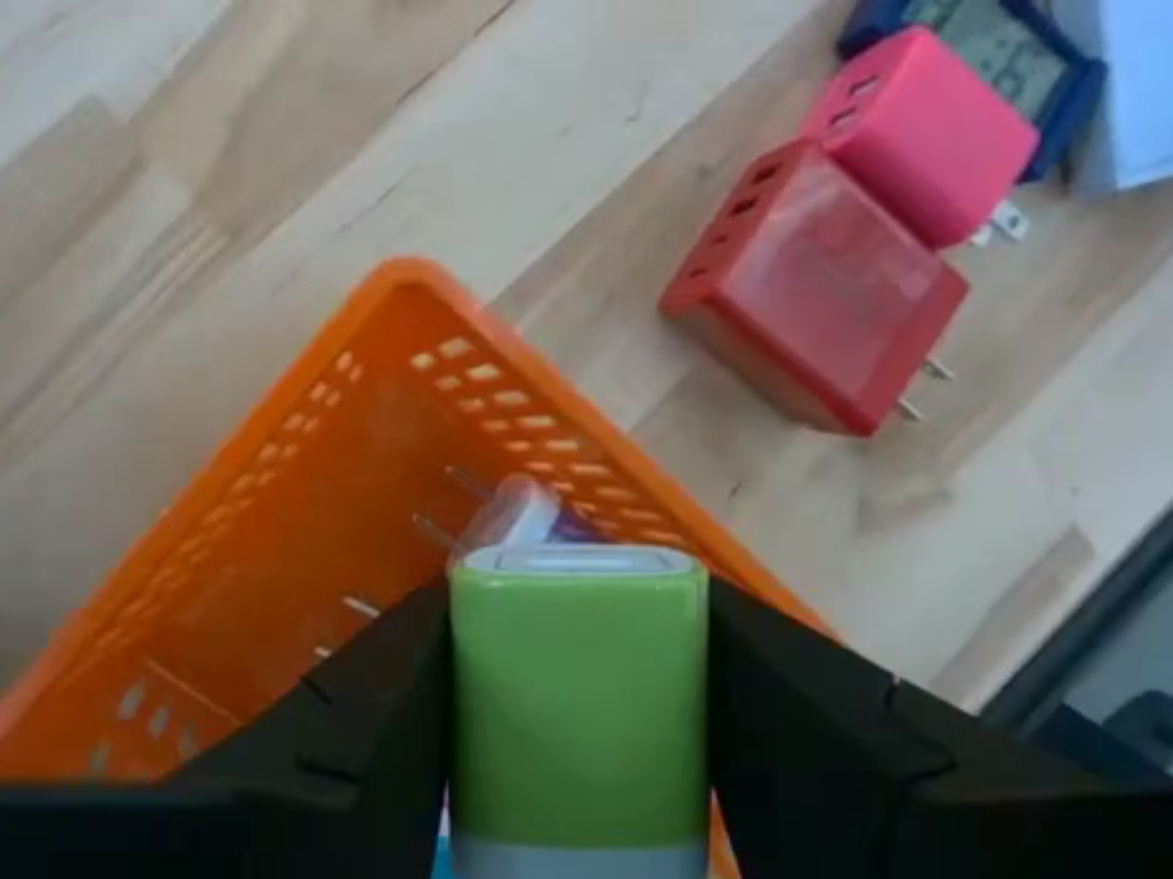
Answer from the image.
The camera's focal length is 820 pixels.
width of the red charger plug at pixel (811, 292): 2.3 in
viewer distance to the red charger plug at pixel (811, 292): 7.1 in
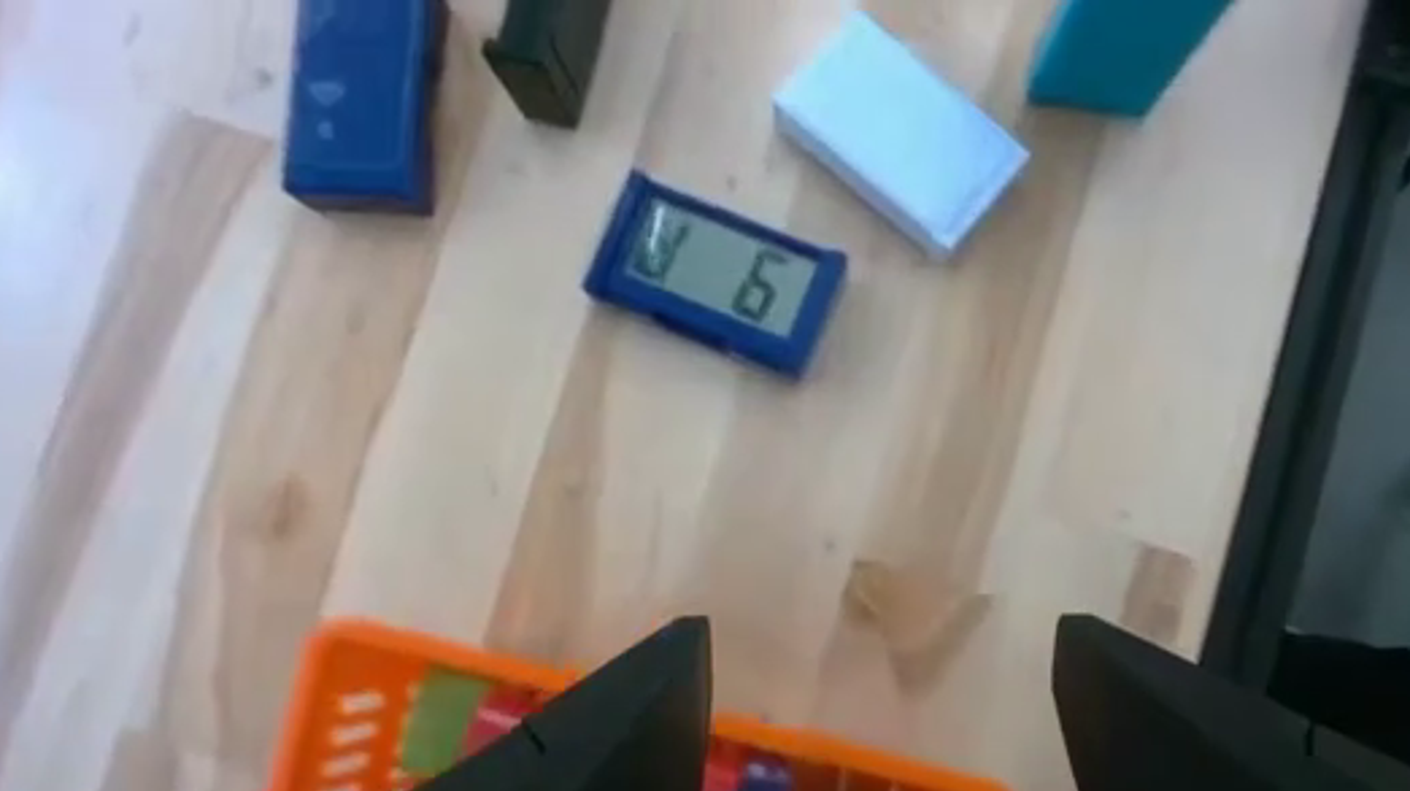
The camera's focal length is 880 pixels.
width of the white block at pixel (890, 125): 1.4 in
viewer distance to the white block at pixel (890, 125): 8.8 in
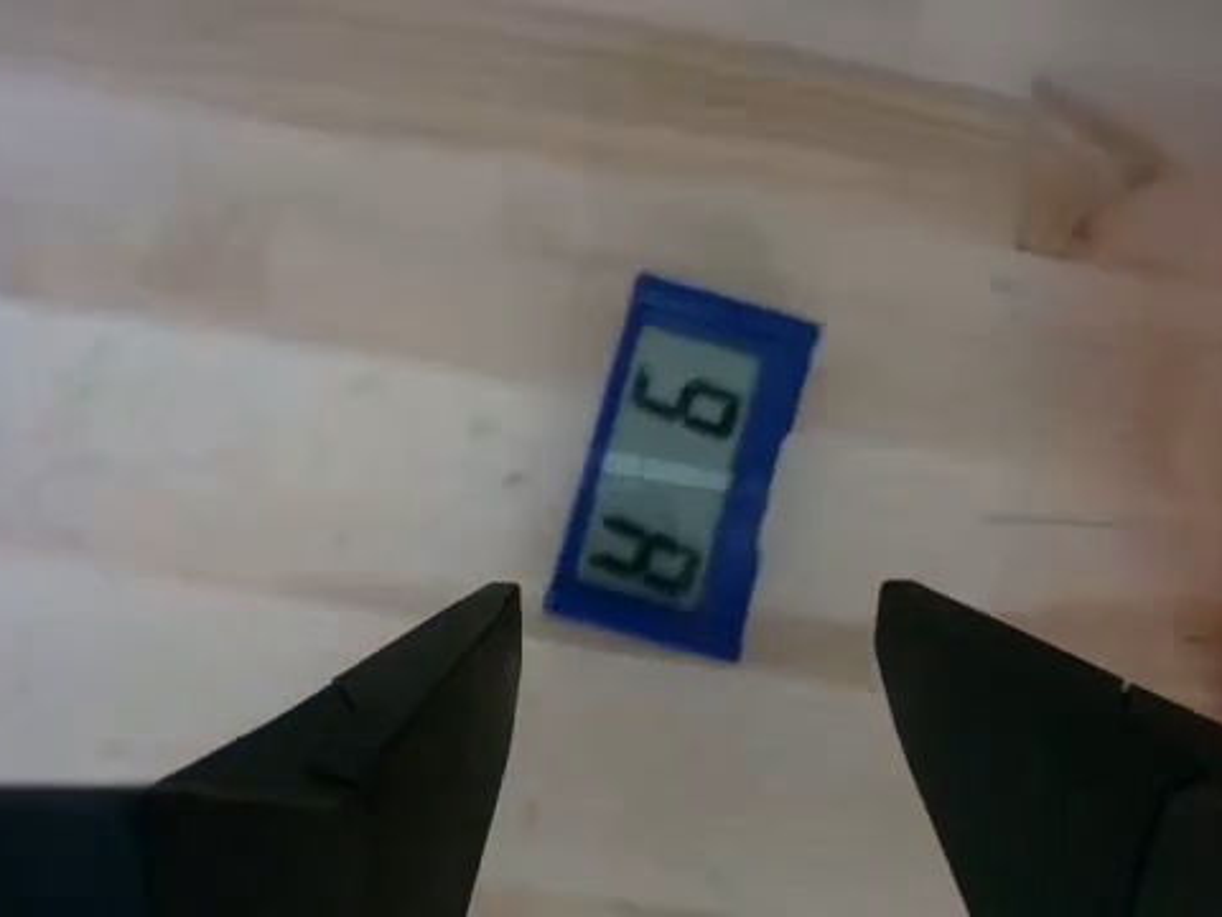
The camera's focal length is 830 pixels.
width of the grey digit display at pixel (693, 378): 0.8 in
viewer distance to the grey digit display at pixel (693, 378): 5.6 in
